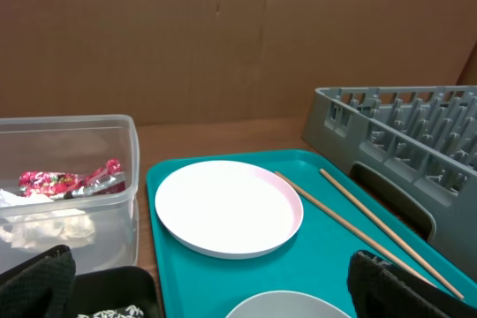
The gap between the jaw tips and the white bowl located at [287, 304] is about 6.4 in.
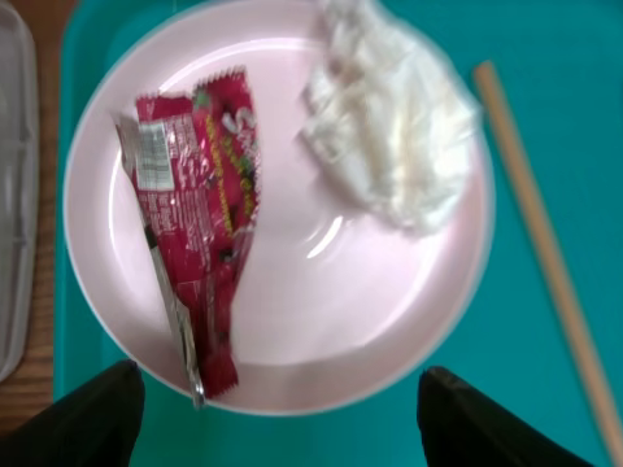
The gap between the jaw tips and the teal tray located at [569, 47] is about 8.8 in.
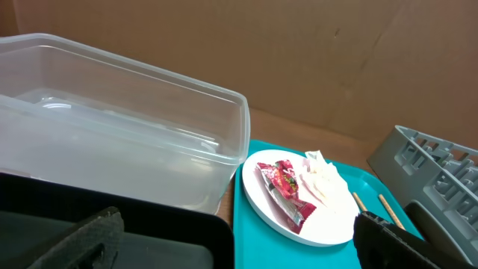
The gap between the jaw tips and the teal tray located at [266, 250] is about 8.4 in.
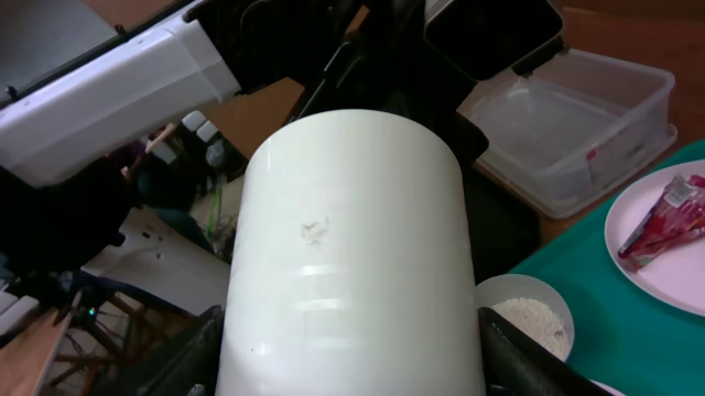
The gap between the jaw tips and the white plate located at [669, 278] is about 16.5 in.
